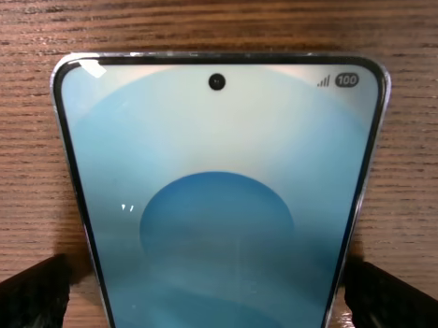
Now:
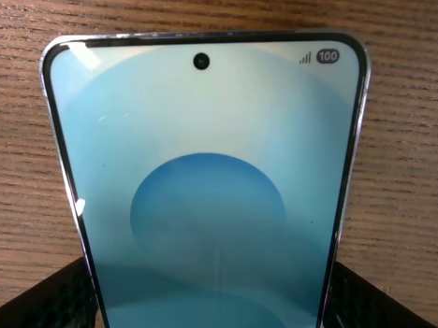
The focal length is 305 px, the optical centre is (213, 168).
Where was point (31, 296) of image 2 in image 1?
on the gripper
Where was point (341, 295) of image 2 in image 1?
on the gripper
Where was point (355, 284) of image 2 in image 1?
on the gripper
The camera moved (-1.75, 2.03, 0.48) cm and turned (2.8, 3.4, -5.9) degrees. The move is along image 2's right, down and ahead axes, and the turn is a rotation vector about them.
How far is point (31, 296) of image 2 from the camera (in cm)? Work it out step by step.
Match in image 1: it moves with the camera, so can't triangulate
Depth by eye ≈ 6.7 cm
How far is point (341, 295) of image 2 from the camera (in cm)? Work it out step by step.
Match in image 1: it moves with the camera, so can't triangulate
Depth by eye ≈ 8.4 cm
